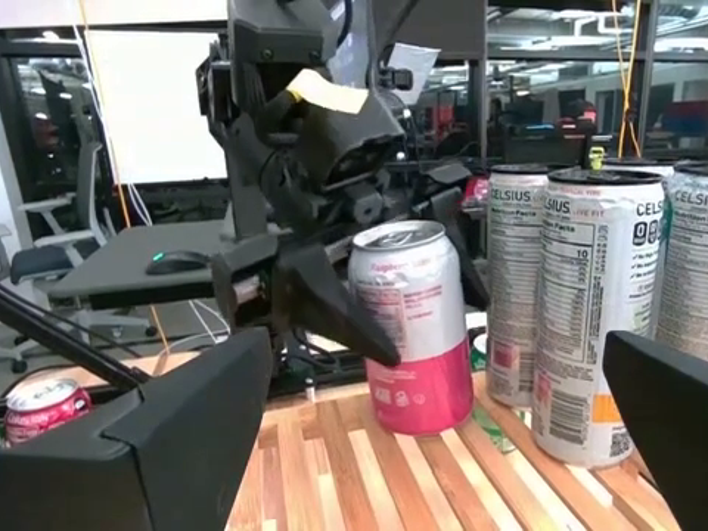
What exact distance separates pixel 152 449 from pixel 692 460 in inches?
3.30

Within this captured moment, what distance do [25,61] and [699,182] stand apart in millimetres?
3833

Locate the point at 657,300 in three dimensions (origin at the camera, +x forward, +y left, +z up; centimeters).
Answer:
(24.9, -16.9, -1.9)

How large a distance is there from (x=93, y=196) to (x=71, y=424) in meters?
2.905

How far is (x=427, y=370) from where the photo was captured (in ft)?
0.864

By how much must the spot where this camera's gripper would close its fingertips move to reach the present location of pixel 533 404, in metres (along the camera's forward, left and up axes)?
(0.167, -0.084, -0.064)

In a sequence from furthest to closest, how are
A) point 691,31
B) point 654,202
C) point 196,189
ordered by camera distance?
1. point 691,31
2. point 196,189
3. point 654,202

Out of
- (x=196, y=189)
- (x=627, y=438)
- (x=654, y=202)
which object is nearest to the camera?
(x=654, y=202)

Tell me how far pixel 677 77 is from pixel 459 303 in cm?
447.0

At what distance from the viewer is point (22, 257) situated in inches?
109.10

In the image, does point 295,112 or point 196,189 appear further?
point 196,189

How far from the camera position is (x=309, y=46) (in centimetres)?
28.0

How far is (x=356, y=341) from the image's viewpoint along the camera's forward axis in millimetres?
260

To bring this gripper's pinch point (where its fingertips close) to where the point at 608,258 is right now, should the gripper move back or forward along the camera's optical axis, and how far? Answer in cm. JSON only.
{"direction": "forward", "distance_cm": 10.4}

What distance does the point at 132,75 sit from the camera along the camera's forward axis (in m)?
2.985

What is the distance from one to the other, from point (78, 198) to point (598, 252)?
2990mm

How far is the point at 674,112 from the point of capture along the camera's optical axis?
11.991ft

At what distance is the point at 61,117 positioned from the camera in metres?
3.231

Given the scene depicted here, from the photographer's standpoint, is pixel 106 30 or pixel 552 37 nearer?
pixel 106 30

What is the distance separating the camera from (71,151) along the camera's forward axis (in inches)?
128.95

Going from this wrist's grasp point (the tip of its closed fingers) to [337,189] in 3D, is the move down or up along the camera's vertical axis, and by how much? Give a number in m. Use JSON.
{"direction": "up", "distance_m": 0.064}

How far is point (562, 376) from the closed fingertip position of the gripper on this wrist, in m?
0.164

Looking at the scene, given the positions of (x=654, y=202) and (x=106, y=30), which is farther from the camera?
(x=106, y=30)

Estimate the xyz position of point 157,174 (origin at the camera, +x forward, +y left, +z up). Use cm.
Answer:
(309.8, 120.6, 56.3)

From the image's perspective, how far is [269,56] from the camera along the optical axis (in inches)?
11.05

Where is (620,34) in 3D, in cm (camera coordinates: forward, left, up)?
(339.2, -201.0, 174.6)

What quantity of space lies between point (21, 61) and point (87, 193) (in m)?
1.177
